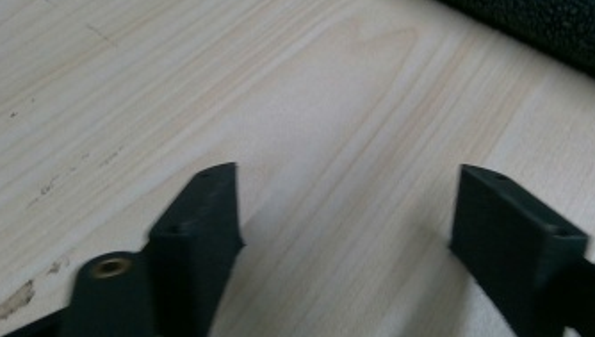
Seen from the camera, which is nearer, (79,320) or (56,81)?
(79,320)

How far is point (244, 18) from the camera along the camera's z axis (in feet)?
0.51

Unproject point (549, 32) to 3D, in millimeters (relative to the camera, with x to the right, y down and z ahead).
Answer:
(90, -48, 133)

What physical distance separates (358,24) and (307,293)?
0.343ft

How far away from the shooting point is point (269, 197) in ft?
0.38

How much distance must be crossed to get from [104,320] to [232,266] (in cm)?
5.0

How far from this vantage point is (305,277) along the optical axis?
0.343ft

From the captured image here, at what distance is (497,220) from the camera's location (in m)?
0.07

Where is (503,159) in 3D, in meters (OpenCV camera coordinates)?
(0.065, -0.003, 0.120)

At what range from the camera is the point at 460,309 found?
0.10m

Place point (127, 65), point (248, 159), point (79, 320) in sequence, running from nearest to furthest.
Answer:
point (79, 320) < point (248, 159) < point (127, 65)

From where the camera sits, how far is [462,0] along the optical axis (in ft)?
0.48

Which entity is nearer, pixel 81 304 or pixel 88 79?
pixel 81 304

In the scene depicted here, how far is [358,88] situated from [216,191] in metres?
0.07

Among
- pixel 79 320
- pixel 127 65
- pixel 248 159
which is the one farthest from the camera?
pixel 127 65

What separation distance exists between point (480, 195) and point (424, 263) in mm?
32

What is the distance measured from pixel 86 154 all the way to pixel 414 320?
0.11 m

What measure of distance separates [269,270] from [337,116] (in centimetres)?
5.5

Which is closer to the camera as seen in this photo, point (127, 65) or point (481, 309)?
point (481, 309)

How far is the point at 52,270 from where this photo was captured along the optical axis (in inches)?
4.22

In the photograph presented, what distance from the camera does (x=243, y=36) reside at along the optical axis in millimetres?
149

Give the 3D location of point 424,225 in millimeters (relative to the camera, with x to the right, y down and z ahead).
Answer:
(37, 16, 110)

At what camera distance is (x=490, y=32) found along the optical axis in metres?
0.15
